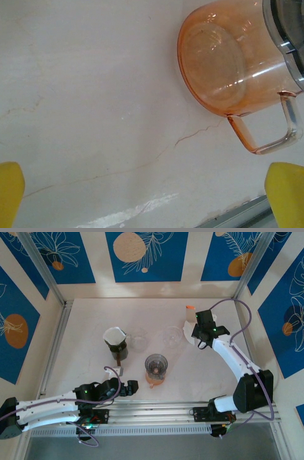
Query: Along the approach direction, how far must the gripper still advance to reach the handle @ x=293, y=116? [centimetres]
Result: Roughly 5.7 cm ahead of the tips.
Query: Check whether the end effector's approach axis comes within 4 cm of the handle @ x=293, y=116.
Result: Nope
